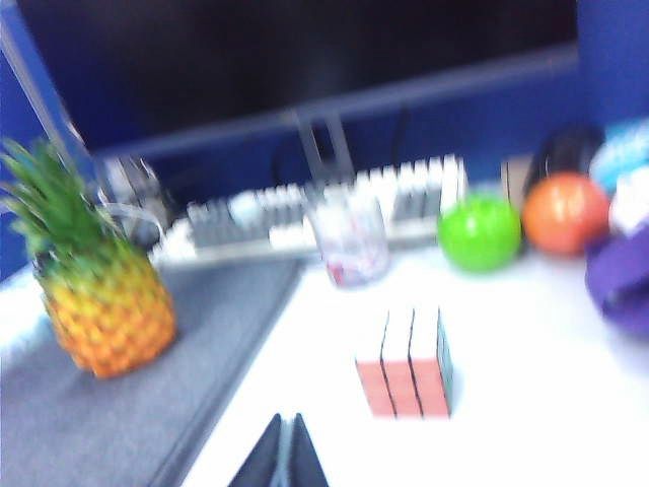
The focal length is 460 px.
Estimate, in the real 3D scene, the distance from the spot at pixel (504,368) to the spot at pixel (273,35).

40.7 cm

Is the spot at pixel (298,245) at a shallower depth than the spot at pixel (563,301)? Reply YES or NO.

NO

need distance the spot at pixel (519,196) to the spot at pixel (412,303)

20.3 cm

